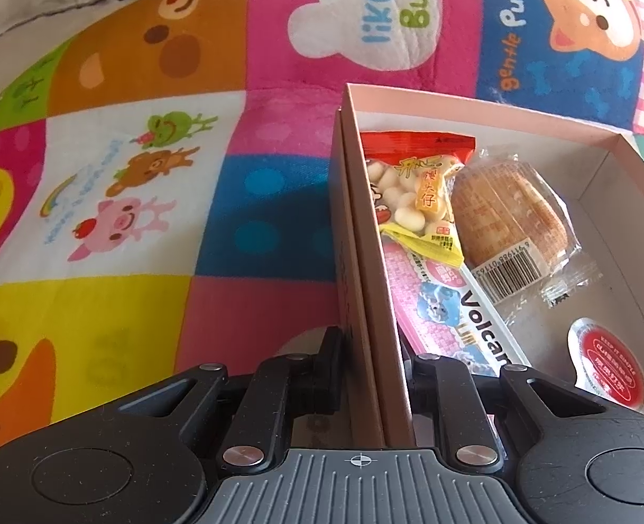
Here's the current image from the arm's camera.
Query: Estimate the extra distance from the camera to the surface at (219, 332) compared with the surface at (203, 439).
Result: 9.6 cm
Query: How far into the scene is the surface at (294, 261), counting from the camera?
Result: 19.6 cm
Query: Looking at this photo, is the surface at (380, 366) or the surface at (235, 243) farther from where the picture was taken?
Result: the surface at (235, 243)
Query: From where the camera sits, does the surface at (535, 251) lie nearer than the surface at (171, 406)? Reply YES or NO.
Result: NO
